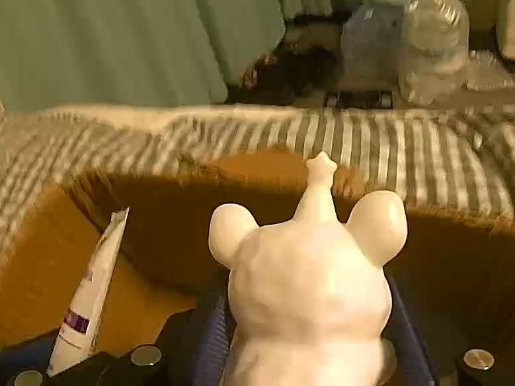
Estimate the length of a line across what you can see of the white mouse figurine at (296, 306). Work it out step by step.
Actual span ~ 4.0 cm
Edge pixels: (230, 306), (391, 306)
Span in pixels = 391 - 230 = 161 px
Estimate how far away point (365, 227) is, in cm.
10.2
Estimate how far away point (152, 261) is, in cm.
25.4
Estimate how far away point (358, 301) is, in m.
0.091
